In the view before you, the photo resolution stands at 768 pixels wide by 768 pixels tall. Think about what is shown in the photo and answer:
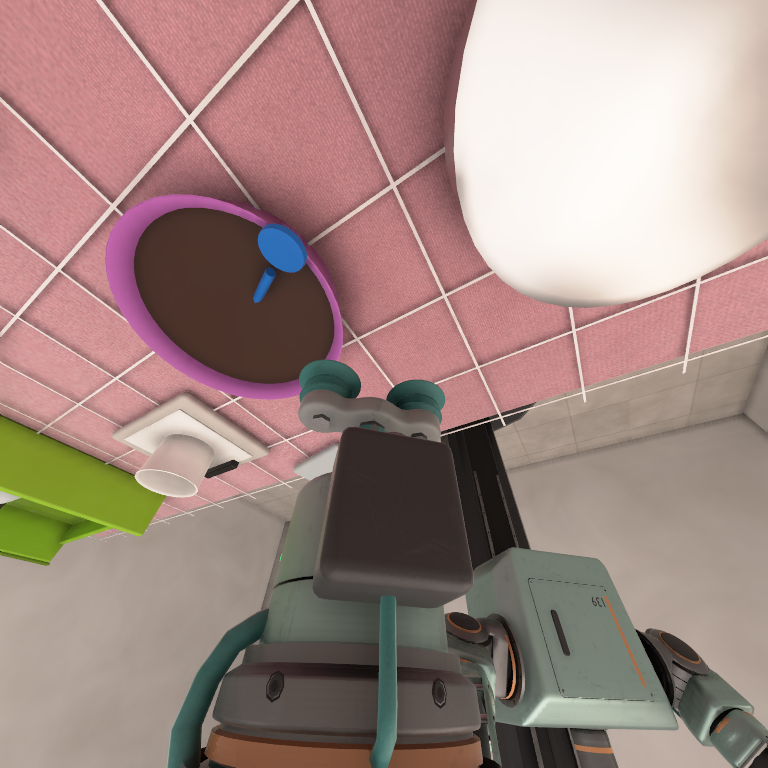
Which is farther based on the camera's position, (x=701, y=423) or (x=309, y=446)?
(x=701, y=423)

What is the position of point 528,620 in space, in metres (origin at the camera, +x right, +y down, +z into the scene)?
(0.285, 0.466, 0.555)

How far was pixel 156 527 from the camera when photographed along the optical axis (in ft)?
6.37

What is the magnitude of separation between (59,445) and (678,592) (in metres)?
2.39

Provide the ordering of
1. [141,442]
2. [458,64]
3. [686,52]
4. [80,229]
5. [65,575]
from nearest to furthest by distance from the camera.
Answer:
1. [686,52]
2. [458,64]
3. [80,229]
4. [141,442]
5. [65,575]

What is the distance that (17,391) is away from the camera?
57.6 centimetres

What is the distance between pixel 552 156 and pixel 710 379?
2008 millimetres

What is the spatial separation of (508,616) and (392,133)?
819 millimetres

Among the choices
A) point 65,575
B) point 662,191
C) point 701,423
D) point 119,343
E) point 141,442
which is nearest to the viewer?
point 662,191

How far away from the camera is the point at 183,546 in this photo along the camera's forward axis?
203.8 centimetres

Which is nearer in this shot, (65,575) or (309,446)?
(309,446)

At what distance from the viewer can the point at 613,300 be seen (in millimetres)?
257

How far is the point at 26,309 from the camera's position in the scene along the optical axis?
17.51 inches

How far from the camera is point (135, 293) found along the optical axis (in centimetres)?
36.9

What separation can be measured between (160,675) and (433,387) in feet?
8.94

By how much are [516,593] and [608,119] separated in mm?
743

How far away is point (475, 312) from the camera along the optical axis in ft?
1.39

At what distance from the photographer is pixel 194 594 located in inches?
78.48

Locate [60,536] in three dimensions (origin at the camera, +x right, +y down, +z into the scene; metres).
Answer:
(-1.167, 0.550, 1.016)

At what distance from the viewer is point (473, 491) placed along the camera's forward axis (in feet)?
3.15

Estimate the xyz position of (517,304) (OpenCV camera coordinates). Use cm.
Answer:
(19.6, -11.7, 41.3)

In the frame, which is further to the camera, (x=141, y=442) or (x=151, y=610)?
(x=151, y=610)

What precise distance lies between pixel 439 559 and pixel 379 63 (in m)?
0.39
